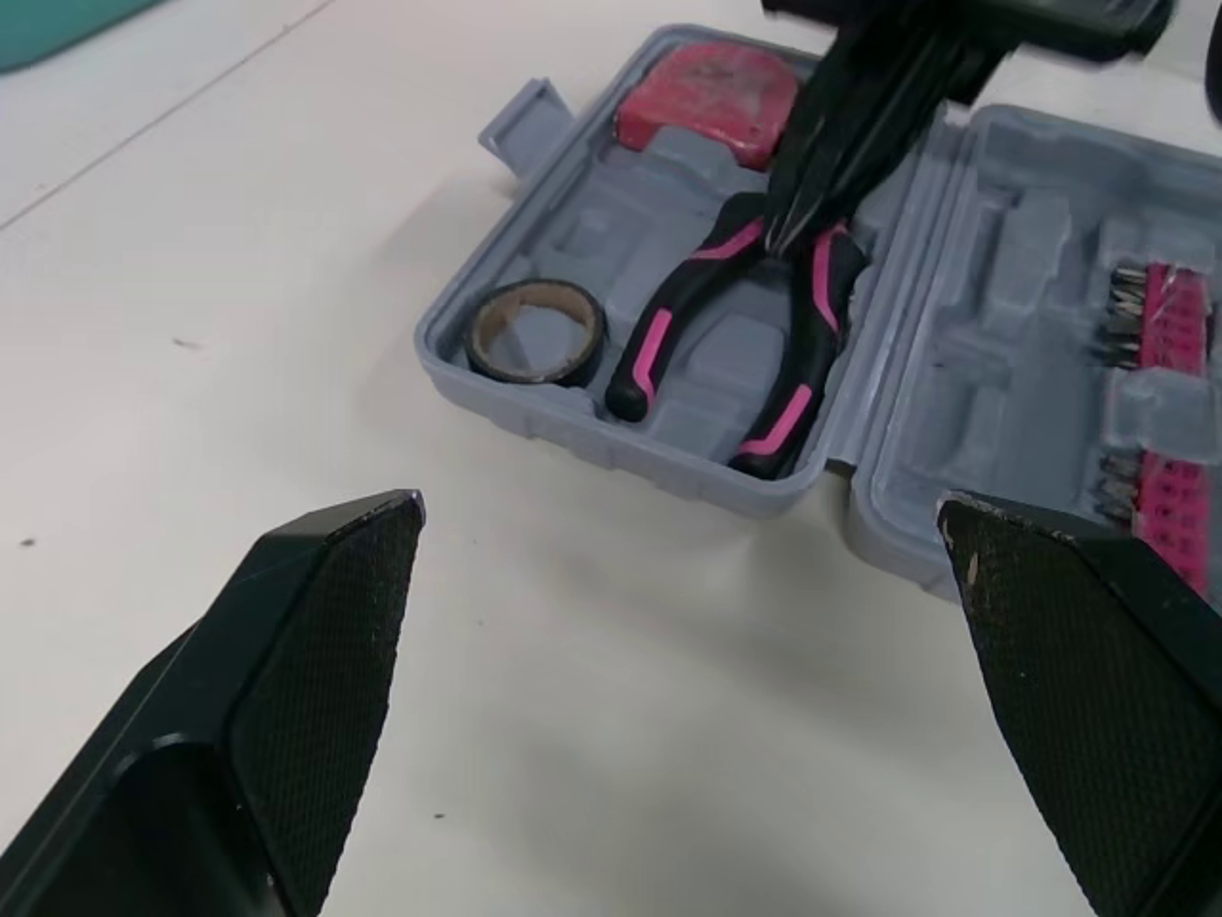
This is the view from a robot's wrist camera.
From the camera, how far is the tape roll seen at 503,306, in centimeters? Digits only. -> 24.1
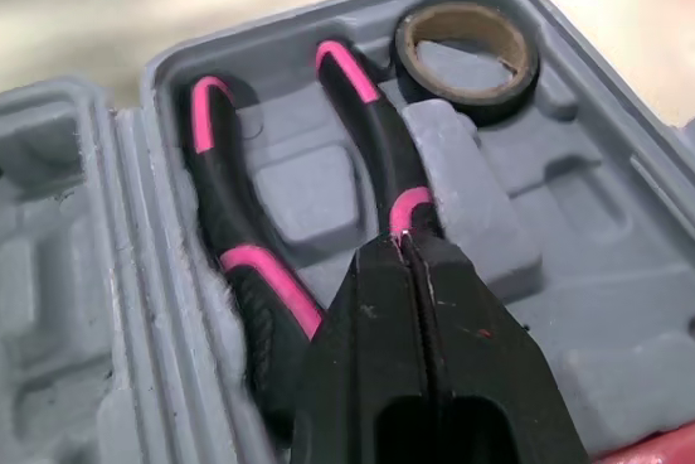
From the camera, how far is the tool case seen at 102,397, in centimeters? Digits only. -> 10.0
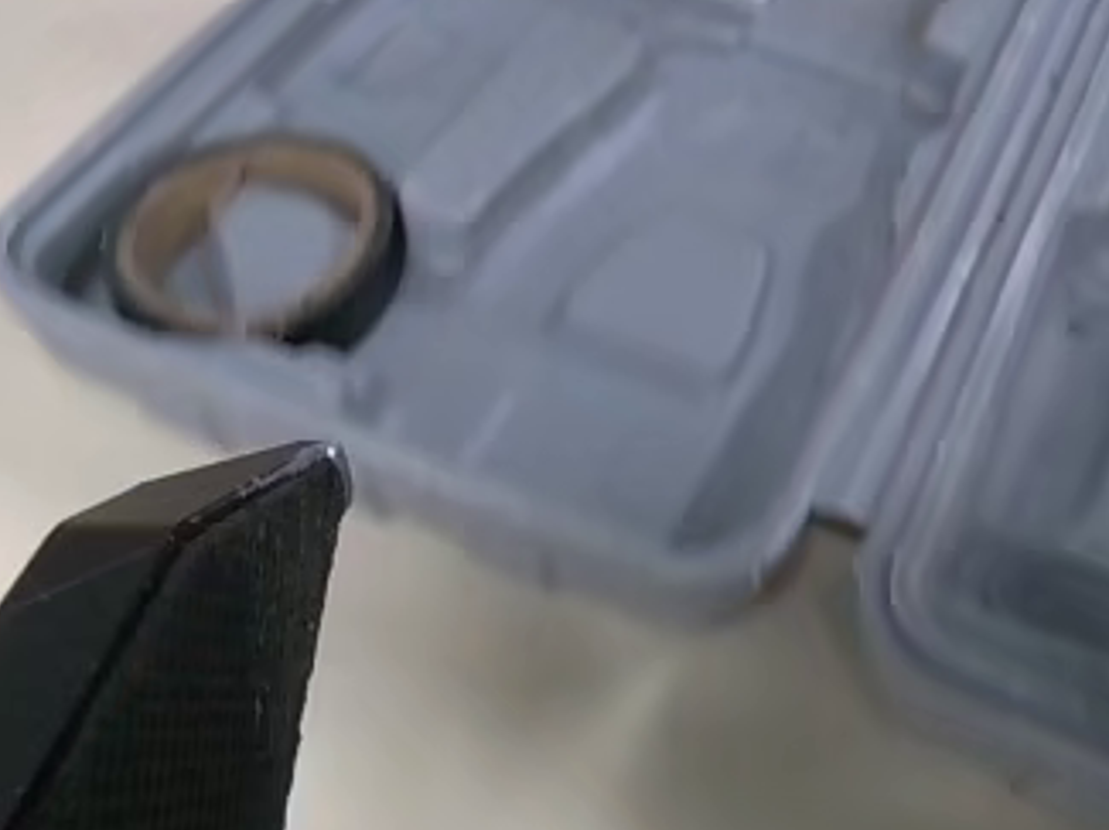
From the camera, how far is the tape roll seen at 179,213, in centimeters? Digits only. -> 20.7
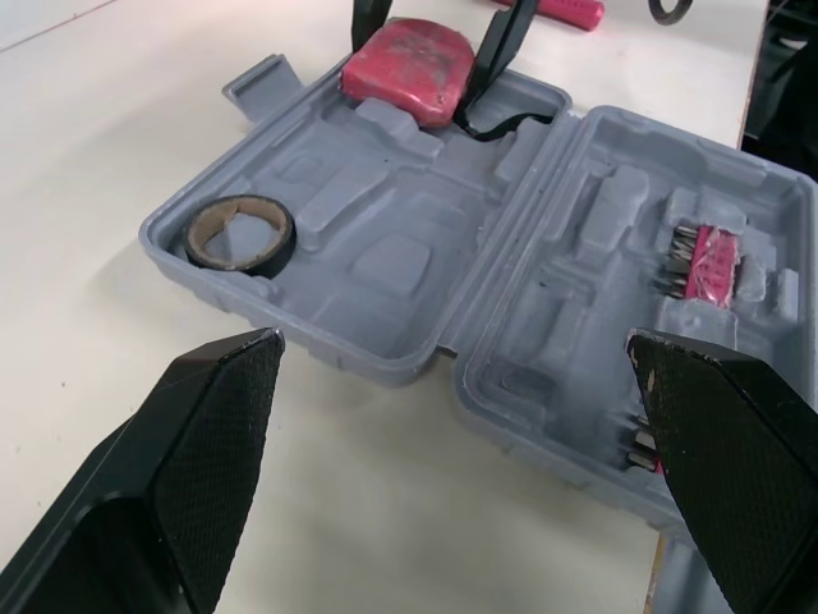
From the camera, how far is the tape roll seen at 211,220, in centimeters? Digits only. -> 20.8
